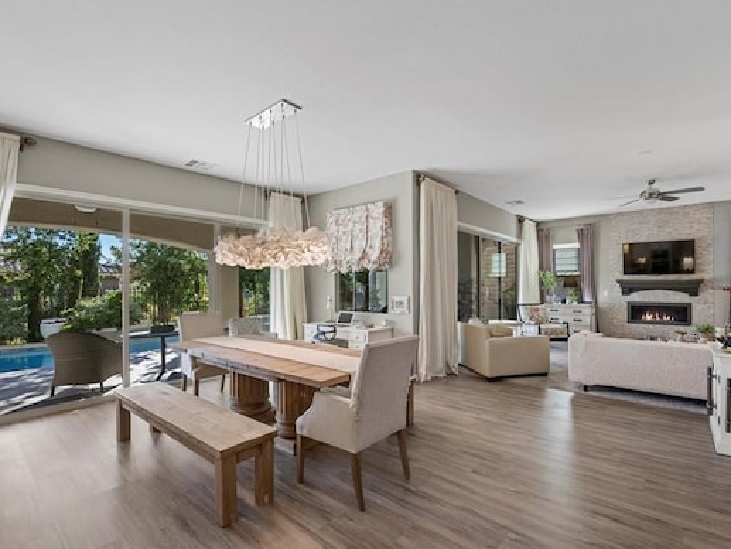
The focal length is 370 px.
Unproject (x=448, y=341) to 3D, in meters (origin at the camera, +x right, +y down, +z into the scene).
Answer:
(1.25, 0.99, 5.28)

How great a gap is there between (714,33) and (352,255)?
427 cm

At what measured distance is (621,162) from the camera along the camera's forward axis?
440 cm

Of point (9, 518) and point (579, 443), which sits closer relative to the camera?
point (9, 518)

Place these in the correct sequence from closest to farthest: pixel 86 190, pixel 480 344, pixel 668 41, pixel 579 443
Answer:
pixel 668 41, pixel 579 443, pixel 86 190, pixel 480 344

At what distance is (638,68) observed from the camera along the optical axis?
2.44 meters

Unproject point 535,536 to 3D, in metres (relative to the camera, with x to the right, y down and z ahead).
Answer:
(0.91, 1.39, 1.85)

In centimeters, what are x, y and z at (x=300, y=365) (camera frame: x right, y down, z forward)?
(-47, 69, 278)

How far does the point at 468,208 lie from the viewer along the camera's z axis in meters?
6.32

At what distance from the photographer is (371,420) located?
229 centimetres

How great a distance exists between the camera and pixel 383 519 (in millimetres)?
2064

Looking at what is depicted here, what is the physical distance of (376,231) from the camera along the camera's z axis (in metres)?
5.20

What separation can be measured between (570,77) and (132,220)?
4.91 metres

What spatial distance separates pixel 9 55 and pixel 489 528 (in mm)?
4187

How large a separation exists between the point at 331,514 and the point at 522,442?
1.72m

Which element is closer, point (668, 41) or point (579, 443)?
point (668, 41)

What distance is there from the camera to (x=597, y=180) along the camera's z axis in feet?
17.2

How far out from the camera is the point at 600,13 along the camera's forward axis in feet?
6.41

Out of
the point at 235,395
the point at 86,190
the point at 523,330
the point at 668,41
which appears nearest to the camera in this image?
the point at 668,41

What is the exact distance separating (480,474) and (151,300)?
434 cm

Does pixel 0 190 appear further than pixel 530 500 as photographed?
Yes

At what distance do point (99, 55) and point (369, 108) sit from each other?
74.3 inches

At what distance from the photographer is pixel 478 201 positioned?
6635 millimetres
